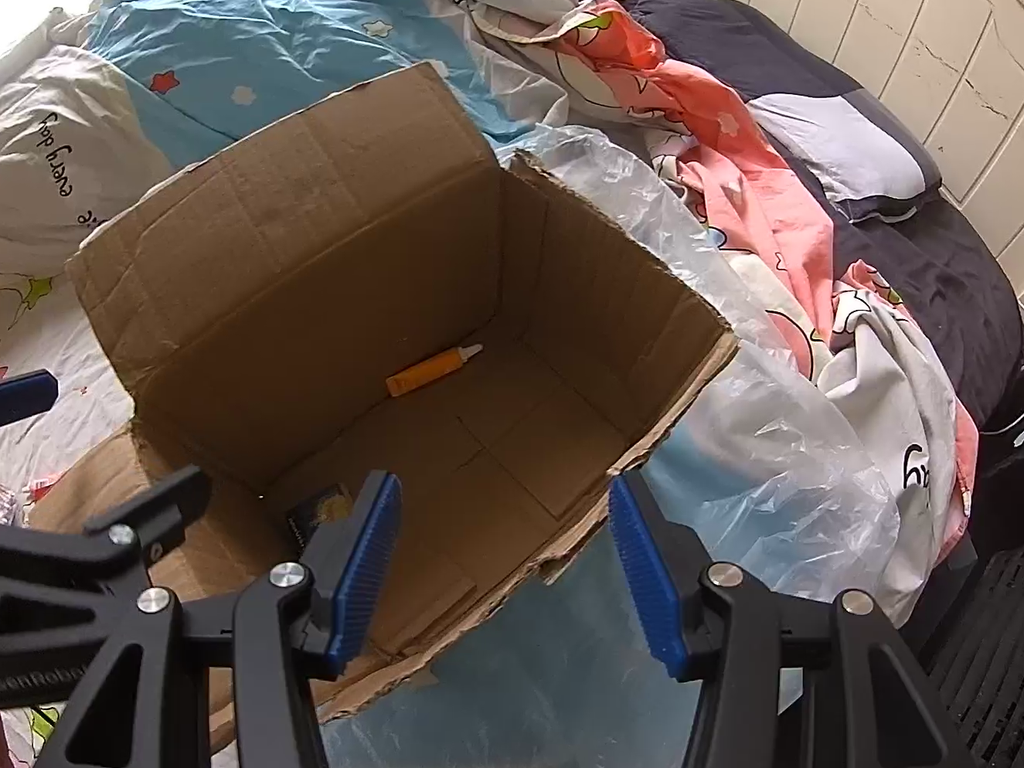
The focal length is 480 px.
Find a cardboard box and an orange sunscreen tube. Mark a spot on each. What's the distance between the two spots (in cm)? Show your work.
Cardboard box: at (362, 236), depth ≈ 22.5 cm
Orange sunscreen tube: at (447, 361), depth ≈ 34.8 cm
Offset across the image ≈ 6.9 cm
Depth offset = 34.8 - 22.5 = 12.3 cm
Distance = √(offset across the image² + depth offset²) = √(6.9² + 12.3²) = 14.1 cm
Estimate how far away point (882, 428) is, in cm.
25.4
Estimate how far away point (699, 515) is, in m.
0.299
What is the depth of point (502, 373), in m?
0.358
